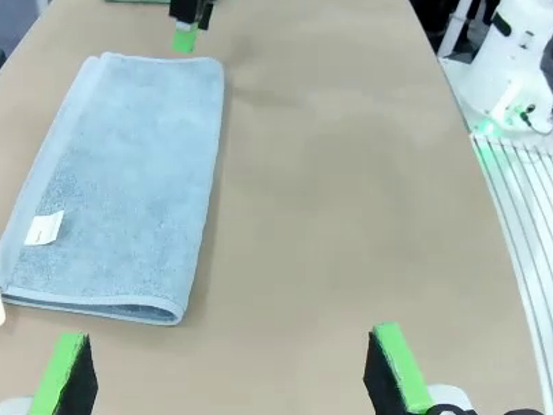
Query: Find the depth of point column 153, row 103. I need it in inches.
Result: About 20.7 inches from the camera.
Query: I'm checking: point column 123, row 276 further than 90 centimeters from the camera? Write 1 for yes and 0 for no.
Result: 0
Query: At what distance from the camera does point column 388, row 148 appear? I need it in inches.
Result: About 21.8 inches from the camera.
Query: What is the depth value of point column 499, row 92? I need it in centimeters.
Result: About 83.0 centimeters from the camera.
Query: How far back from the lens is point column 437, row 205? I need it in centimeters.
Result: Depth: 50.8 centimeters.
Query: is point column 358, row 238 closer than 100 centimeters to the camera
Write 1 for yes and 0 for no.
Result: 1
